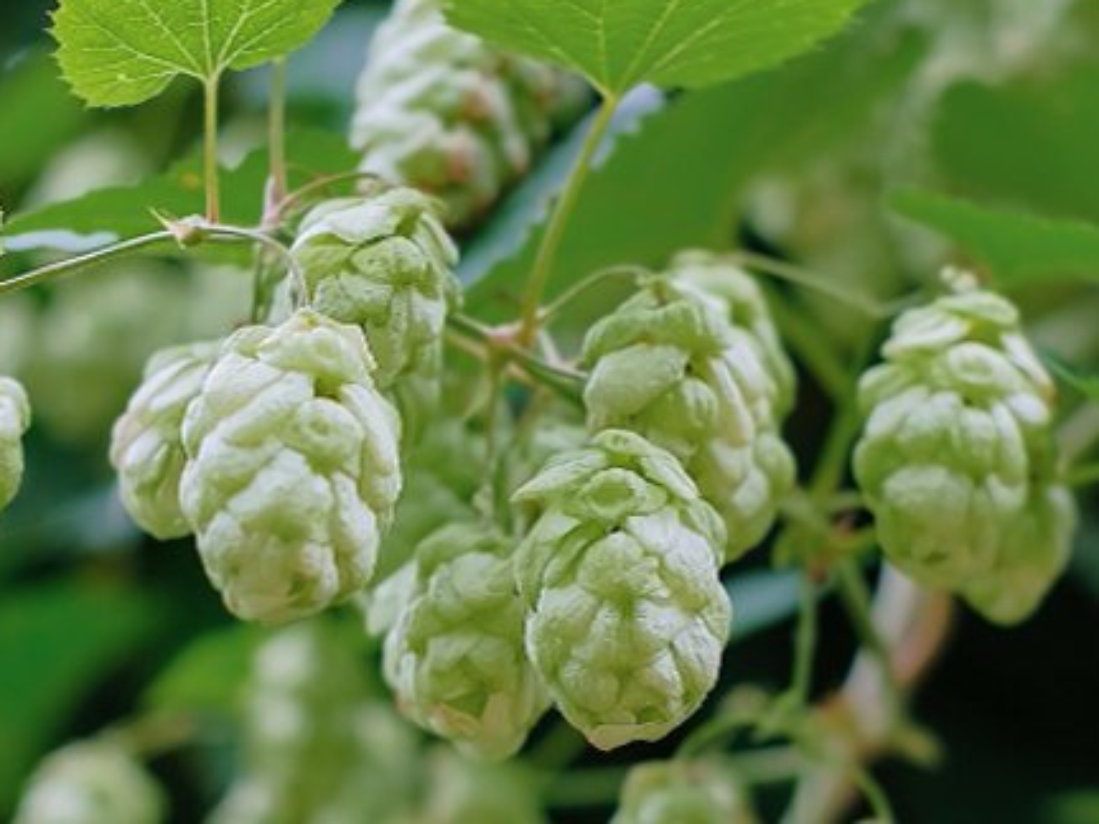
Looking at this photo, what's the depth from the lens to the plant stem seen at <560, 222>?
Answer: Roughly 43.2cm.
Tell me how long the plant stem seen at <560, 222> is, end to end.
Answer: Roughly 2.9cm.
